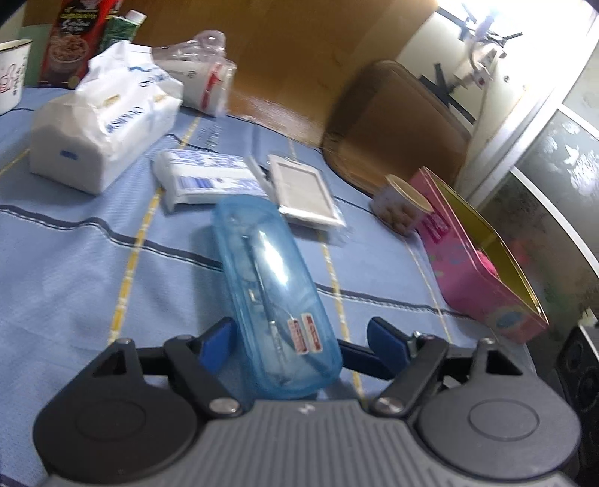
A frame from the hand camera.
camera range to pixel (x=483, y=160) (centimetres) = 67
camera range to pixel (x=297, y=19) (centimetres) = 36
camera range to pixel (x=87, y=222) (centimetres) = 14
